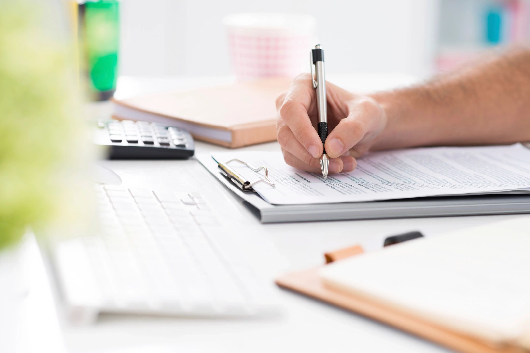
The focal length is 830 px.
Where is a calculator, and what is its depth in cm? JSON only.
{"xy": [143, 141], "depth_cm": 86.9}
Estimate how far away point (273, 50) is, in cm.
123.7
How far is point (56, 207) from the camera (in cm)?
38.5
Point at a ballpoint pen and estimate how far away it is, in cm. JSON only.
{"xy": [320, 101], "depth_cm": 81.7}
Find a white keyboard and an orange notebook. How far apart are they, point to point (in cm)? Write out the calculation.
White keyboard: at (158, 260), depth ≈ 58.8 cm
Orange notebook: at (213, 111), depth ≈ 98.6 cm
Offset in the image plane ≈ 13.7 cm
Depth offset = 98.6 − 58.8 = 39.8 cm
Straight-line distance = √(offset in the image plane² + depth offset²) = √(13.7² + 39.8²) = 42.1 cm
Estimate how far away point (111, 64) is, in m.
1.140
